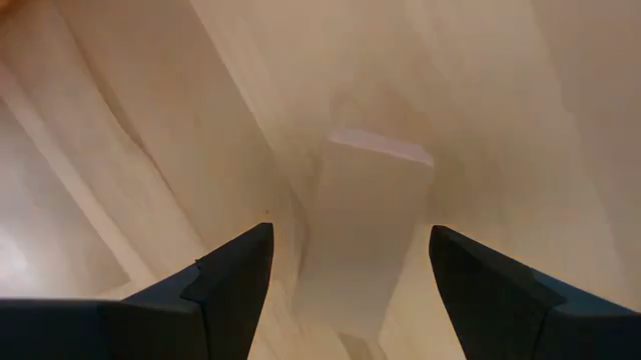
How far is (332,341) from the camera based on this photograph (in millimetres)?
151

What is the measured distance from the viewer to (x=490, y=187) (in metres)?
0.116

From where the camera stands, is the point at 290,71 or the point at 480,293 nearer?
the point at 480,293

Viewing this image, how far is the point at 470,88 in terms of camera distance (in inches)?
4.27

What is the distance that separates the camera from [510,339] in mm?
67

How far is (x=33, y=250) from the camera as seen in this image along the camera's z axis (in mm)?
160

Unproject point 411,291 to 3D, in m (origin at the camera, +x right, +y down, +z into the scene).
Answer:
(0.037, 0.045, 0.135)

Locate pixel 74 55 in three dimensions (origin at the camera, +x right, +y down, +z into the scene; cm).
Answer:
(-10.6, -5.4, 13.6)

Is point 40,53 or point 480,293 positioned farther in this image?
point 40,53

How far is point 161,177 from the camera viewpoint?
0.146m

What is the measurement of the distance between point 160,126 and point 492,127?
0.431ft

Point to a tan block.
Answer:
(363, 235)

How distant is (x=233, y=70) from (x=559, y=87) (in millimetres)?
113

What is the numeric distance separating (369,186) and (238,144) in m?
0.057

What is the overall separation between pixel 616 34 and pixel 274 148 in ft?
0.381

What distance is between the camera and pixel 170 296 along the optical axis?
2.37 inches

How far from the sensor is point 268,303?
154 millimetres

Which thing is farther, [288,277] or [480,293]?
[288,277]
